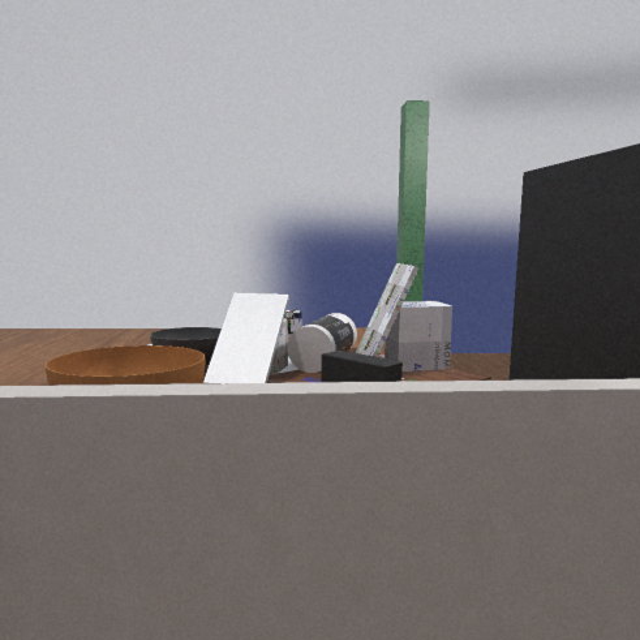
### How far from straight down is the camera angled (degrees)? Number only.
82

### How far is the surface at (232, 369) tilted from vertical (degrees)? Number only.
49

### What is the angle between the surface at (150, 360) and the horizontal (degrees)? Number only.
77

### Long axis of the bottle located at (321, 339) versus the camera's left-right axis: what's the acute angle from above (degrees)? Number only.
73

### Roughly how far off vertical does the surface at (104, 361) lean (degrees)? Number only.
11

